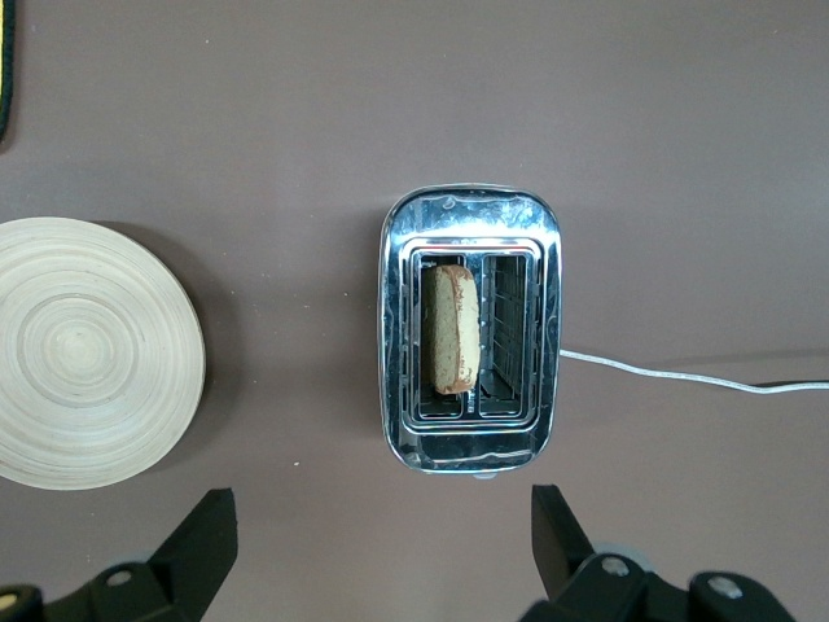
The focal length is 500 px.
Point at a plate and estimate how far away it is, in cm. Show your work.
Position in the image: (101, 344)
Edge pixels: (102, 227), (102, 485)
Span in pixels = 485 - 227 = 258 px
True span ≈ 28.9 cm
Depth = focal length * true span / span in pixels = 500 * 28.9 / 258 = 56.0 cm
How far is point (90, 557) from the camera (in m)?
0.614
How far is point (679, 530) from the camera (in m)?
0.660
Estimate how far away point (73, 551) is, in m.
0.611
